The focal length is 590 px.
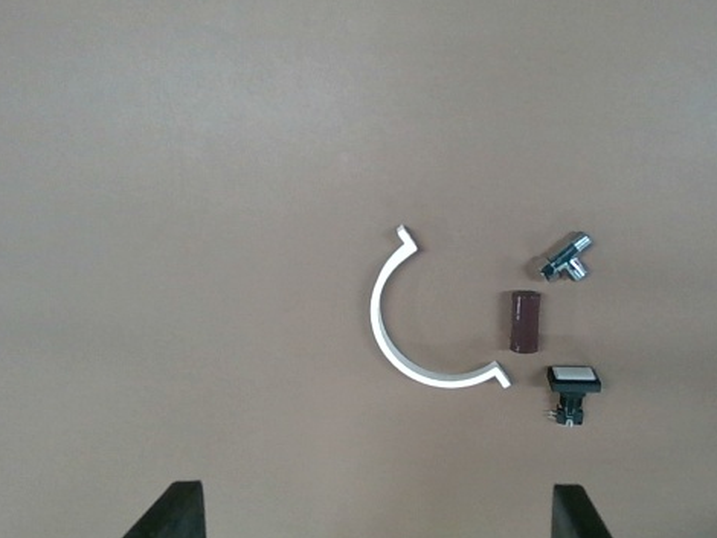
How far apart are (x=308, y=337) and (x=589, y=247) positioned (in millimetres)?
310

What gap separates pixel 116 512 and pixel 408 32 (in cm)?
63.1

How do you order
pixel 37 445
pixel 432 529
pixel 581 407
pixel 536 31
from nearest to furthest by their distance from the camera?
pixel 536 31 → pixel 581 407 → pixel 432 529 → pixel 37 445

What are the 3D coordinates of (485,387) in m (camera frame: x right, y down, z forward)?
(0.138, 0.129, 0.626)

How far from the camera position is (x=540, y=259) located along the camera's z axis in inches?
23.42

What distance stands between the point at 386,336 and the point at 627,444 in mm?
291

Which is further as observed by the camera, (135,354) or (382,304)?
(135,354)

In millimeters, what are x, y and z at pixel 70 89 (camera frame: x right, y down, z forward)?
(-289, -181, 633)

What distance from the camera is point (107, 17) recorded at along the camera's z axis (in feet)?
2.023

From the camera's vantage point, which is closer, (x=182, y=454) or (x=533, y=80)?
(x=533, y=80)

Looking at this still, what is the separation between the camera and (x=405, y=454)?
652 millimetres

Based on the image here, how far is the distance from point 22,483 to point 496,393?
56.6cm

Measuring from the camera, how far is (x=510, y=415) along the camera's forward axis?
0.628m

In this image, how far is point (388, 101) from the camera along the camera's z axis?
59.1cm

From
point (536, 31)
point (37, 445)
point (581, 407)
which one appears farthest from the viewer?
point (37, 445)

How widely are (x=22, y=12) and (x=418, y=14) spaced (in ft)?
1.290

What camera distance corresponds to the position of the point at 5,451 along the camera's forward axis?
718mm

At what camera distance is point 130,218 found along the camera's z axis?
649 mm

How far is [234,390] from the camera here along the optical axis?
0.667 m

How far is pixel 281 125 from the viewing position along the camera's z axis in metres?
0.610

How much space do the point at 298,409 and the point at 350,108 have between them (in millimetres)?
326

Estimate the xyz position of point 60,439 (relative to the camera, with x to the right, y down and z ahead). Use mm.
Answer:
(-343, 198, 706)
